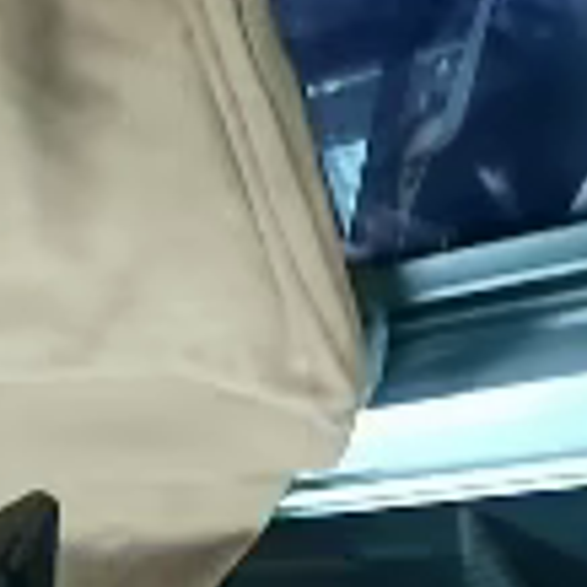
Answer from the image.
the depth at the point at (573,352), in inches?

approximately 11.2 inches

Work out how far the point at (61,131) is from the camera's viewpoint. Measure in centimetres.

approximately 24.6 centimetres

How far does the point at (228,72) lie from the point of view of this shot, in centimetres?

approximately 22.9 centimetres

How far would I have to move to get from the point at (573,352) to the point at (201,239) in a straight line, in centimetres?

approximately 9.1 centimetres

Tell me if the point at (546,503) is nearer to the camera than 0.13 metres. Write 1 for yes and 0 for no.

0

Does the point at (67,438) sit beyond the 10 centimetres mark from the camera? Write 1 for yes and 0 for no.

1

